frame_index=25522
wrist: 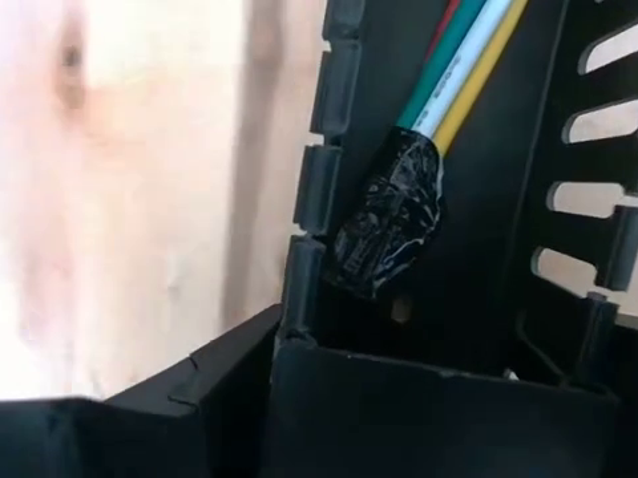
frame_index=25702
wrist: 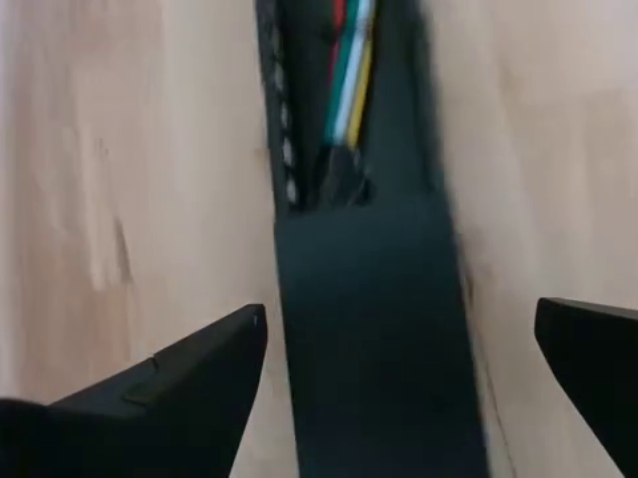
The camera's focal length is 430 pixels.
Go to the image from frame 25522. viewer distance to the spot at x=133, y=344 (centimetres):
13.1
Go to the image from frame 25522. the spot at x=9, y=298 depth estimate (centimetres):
13.9
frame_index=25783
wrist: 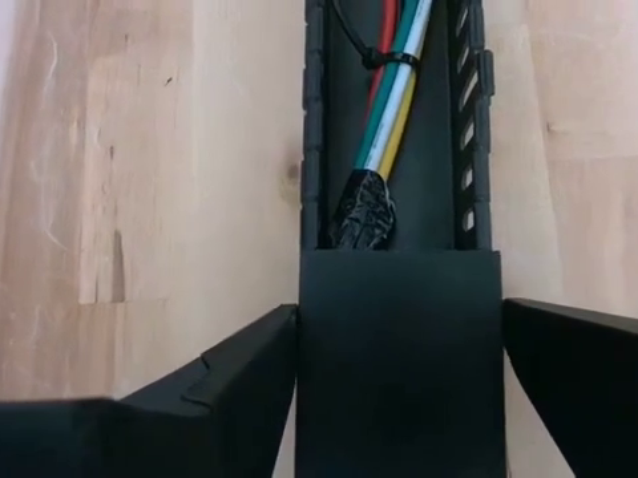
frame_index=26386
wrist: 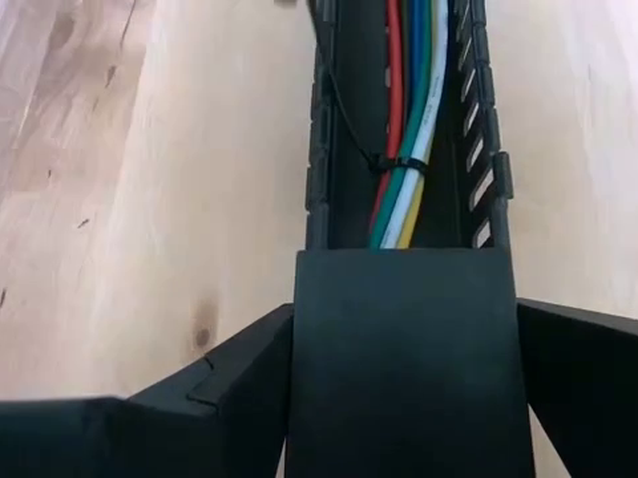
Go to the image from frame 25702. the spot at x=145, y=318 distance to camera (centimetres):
18.4
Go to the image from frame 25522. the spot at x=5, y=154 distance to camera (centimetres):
13.4
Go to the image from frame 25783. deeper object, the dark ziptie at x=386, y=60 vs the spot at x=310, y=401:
dark ziptie at x=386, y=60
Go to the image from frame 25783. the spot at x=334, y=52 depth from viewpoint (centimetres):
14.9
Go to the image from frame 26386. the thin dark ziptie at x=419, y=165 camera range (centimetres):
13.4
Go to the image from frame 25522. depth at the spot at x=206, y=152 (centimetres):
11.9
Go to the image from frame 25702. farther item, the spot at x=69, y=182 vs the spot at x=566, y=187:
spot at x=69, y=182
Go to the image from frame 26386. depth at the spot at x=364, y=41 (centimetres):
17.2
